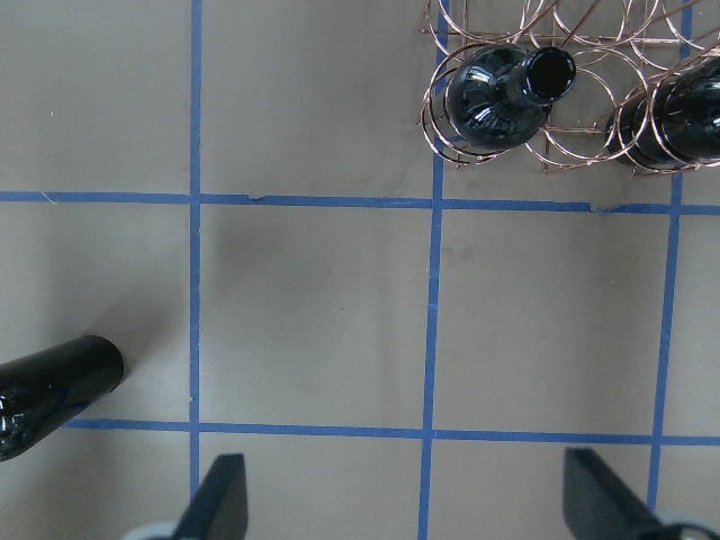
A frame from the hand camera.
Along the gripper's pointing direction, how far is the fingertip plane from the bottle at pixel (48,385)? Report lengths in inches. 10.1 in
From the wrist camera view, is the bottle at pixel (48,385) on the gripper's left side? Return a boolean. true
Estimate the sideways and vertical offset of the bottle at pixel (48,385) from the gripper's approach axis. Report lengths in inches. left 10.5 in, down 2.5 in
